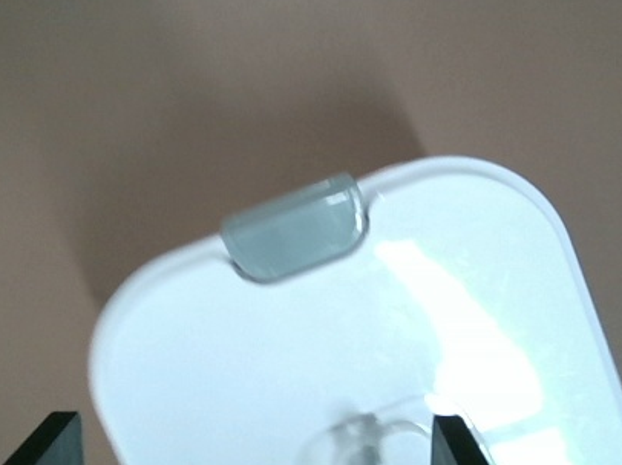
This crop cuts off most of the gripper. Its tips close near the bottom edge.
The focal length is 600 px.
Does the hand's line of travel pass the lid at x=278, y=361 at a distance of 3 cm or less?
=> Yep
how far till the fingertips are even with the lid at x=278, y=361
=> 11.6 cm
